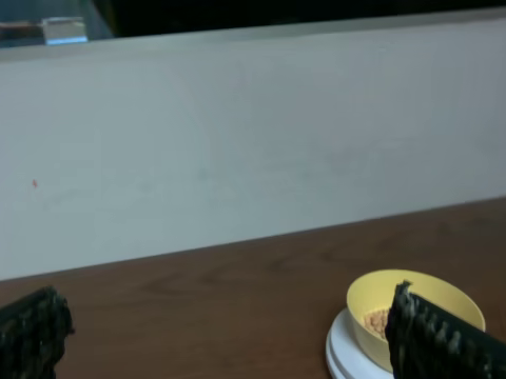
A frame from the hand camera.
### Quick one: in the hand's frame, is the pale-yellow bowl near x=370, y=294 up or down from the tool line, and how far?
19.9 centimetres down

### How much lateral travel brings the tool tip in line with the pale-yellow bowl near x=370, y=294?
15.5 centimetres to the right

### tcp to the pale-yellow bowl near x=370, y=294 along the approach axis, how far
22.0 centimetres

